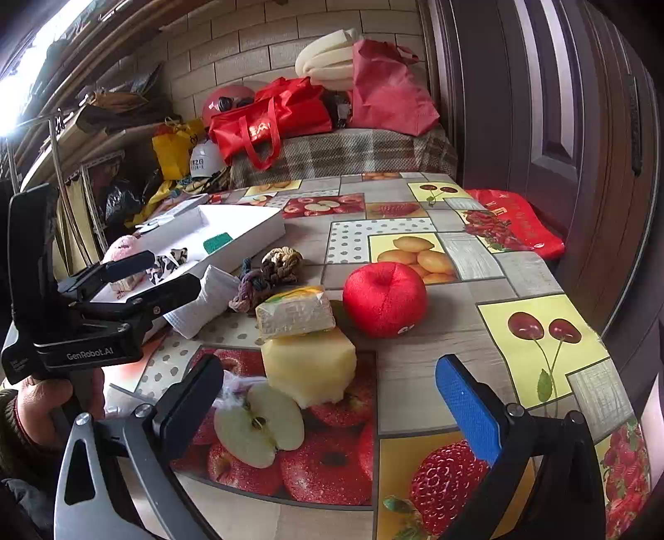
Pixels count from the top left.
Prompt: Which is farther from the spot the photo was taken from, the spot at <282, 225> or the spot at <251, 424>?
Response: The spot at <282, 225>

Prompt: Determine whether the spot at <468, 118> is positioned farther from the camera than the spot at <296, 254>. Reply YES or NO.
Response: YES

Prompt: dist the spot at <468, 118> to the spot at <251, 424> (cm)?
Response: About 85.6 centimeters

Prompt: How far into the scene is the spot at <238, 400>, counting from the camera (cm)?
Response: About 16.7 centimeters

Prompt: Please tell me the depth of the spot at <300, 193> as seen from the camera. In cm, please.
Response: About 56.7 centimeters

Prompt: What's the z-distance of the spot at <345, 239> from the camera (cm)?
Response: About 35.9 centimeters

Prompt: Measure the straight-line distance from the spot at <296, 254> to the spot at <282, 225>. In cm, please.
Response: About 11.3 centimeters

